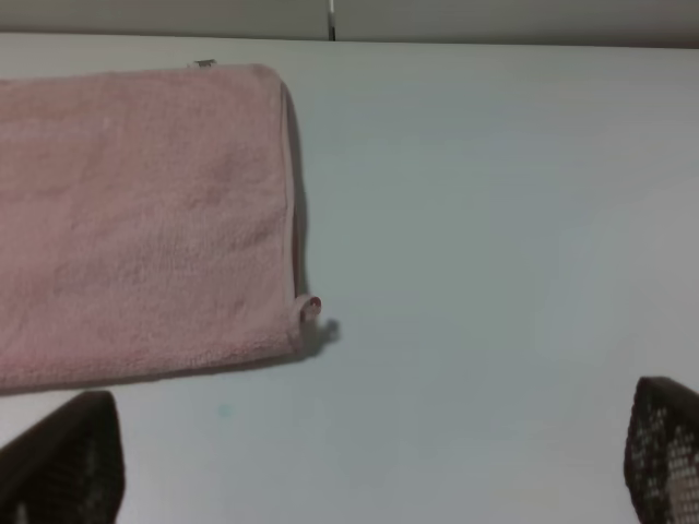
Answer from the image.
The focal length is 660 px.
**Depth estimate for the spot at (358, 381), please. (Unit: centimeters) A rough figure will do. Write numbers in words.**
forty-two centimetres

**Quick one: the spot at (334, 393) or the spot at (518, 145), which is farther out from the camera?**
the spot at (518, 145)

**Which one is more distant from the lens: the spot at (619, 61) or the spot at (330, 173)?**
the spot at (619, 61)

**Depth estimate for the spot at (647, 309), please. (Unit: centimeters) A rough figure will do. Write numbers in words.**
forty-five centimetres

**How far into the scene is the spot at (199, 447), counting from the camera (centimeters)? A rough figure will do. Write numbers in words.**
thirty-nine centimetres

